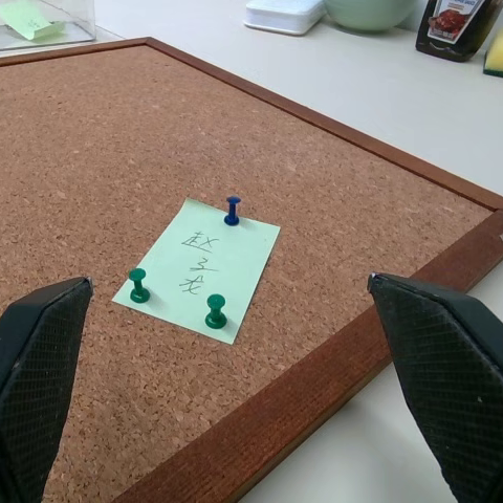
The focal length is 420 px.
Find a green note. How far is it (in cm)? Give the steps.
Position in the image: (201, 257)
Edge pixels: (151, 247), (256, 286)
Size in the image = √((256 − 151)² + (286 − 247)²) = 112 px
True size ≈ 5.0 cm
Depth = focal length × true size / size in the image = 420 × 5.0 / 112 = 18.8 cm
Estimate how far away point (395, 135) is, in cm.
31.9
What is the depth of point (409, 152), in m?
0.299
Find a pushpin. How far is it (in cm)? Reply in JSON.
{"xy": [215, 320], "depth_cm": 15.7}
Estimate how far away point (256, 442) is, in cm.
12.5
